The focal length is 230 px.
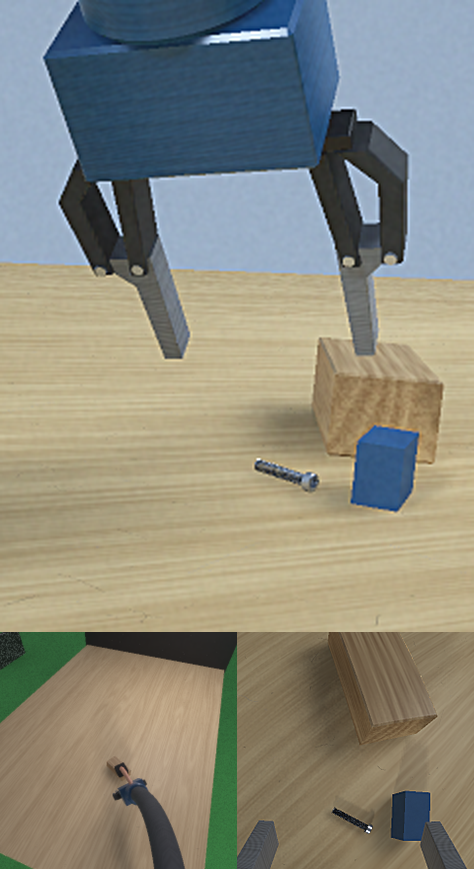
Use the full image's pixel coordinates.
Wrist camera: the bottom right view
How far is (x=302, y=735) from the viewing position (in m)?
0.169

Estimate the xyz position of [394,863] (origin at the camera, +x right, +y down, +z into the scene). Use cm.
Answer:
(3.0, 8.4, 15.4)

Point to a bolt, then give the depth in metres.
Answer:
(353, 821), 0.153 metres

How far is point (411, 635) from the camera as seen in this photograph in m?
0.221

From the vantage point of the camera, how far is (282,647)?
0.620ft

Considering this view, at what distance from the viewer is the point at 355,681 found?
14.7cm

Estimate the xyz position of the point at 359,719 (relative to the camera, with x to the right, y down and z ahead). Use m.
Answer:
(0.003, -0.021, 0.159)

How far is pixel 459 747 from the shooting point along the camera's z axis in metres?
0.192

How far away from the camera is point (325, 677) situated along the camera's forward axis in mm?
187

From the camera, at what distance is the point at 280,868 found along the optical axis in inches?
5.47

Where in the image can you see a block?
(410, 815)

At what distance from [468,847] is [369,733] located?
12.9 centimetres

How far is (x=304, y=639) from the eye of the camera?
196 mm
